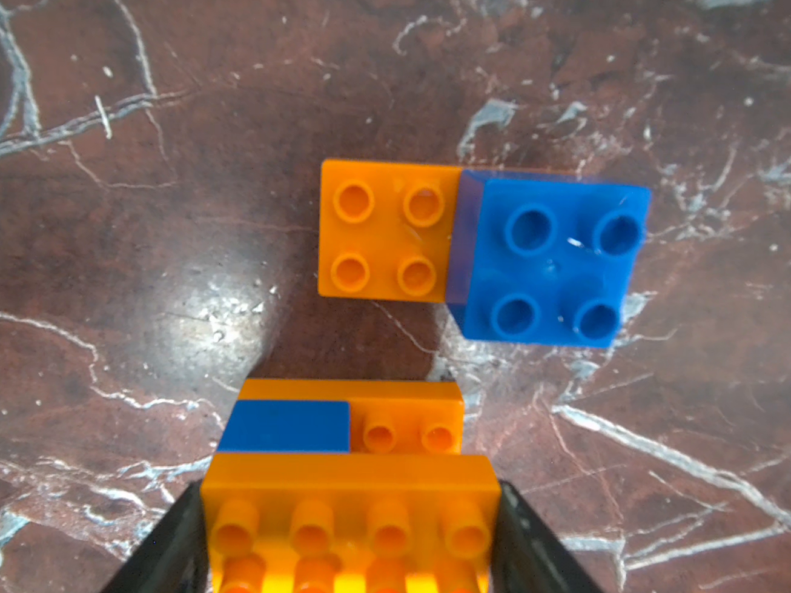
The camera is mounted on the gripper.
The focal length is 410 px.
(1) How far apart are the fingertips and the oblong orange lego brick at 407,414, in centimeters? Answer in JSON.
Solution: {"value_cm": 2.6}
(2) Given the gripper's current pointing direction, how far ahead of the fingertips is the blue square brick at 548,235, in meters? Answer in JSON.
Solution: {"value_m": 0.007}
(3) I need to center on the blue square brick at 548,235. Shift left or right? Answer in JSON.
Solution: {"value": "right"}
